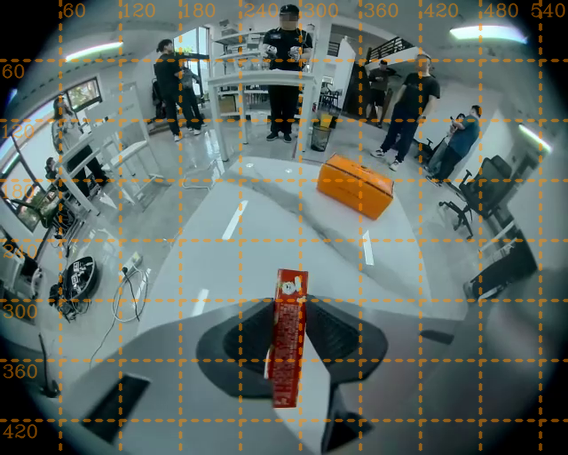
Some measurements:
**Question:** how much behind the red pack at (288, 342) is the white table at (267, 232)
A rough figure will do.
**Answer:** 14 cm

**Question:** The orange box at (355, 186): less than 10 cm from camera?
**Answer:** no

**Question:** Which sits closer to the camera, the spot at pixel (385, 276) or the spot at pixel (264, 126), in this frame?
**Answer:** the spot at pixel (385, 276)

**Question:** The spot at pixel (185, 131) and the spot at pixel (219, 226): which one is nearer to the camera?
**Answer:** the spot at pixel (219, 226)

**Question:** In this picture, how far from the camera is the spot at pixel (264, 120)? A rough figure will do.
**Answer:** 210 cm

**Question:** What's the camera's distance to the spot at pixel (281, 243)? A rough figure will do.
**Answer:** 22 cm

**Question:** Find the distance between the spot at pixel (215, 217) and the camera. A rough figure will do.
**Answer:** 24 cm

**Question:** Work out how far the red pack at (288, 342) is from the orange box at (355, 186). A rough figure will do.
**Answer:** 27 cm

